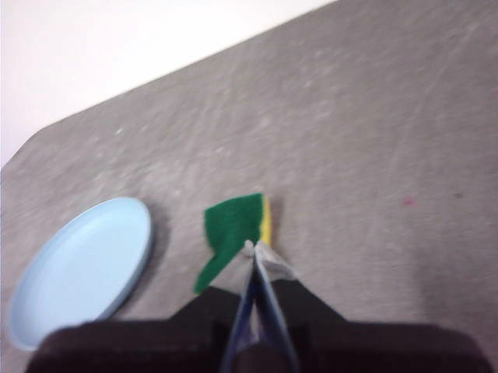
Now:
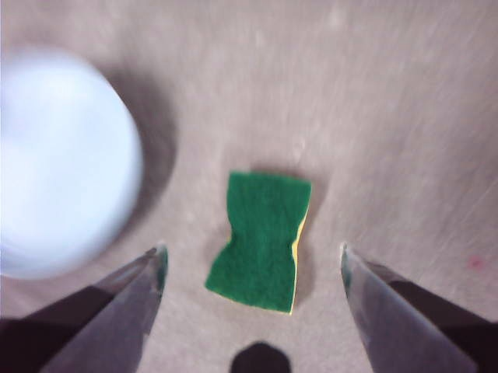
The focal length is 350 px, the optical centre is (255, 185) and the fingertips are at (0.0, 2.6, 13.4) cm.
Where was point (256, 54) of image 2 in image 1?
[219, 157]
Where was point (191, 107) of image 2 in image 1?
[179, 202]
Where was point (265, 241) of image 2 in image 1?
[234, 238]
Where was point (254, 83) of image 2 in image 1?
[220, 171]
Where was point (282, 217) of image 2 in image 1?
[244, 219]
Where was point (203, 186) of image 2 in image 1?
[193, 244]
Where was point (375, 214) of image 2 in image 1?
[322, 205]
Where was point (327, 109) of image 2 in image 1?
[270, 164]
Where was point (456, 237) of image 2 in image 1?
[385, 193]
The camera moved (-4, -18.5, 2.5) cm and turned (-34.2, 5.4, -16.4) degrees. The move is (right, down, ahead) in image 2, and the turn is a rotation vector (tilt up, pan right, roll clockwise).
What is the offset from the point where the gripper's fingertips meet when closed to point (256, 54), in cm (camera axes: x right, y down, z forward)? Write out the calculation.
In image 1: (219, 157)
Lens distortion: small
Corrected for the turn = (219, 157) rotated by (34.2, -5.4, 16.4) degrees = (218, -115)
Disparity in y = -115 − 54 = -169 px
Pixels from centre = -115 − 185 = -300 px
Depth = (focal length × move down − pixels from centre × move ahead) / disparity = (350 × (-18.5) − (-300) × 2.5) / (-169) = (-6475 − (-750)) / (-169) = -5725 / (-169) = 33.9 cm
Right of the camera = (x − centre x) × depth / focal length = (256 − 255) × 33.9 / 350 = 0.1 cm
Down from the camera = (y − centre y) × depth / focal length = (54 − 185) × 33.9 / 350 = -12.7 cm
Offset = (right, down, depth) − fingertips = (0.1, -12.7, 33.9) − (0.0, 2.6, 13.4) = (0.1, -15.3, 20.5) cm
Is that point where the fingertips would close? no
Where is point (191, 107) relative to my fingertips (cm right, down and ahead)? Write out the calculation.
In image 1: (179, 202)
Lens distortion: small
Corrected for the turn = (179, 202) rotated by (34.2, -5.4, 16.4) degrees = (157, -64)
Disparity in y = -64 − 107 = -171 px
Pixels from centre = -64 − 185 = -249 px
Depth = (focal length × move down − pixels from centre × move ahead) / disparity = (350 × (-18.5) − (-249) × 2.5) / (-171) = (-6475 − (-622.5)) / (-171) = -5852.5 / (-171) = 34.2 cm
Right of the camera = (x − centre x) × depth / focal length = (191 − 255) × 34.2 / 350 = -6.3 cm
Down from the camera = (y − centre y) × depth / focal length = (107 − 185) × 34.2 / 350 = -7.6 cm
Offset = (right, down, depth) − fingertips = (-6.3, -7.6, 34.2) − (0.0, 2.6, 13.4) = (-6.3, -10.2, 20.8) cm
Is that point where the fingertips would close? no
